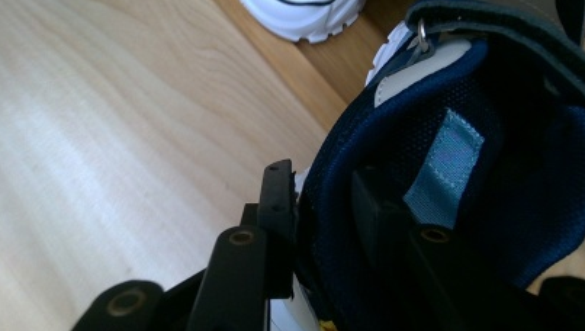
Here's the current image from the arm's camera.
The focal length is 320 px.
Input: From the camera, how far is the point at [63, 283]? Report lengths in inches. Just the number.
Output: 7.0
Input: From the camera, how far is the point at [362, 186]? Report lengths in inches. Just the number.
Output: 3.4
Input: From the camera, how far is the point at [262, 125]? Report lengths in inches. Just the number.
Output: 8.1
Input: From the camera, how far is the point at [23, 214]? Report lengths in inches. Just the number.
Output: 7.2
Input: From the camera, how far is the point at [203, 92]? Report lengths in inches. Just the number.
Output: 8.1
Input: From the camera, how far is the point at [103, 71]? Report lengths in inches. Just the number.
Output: 7.9
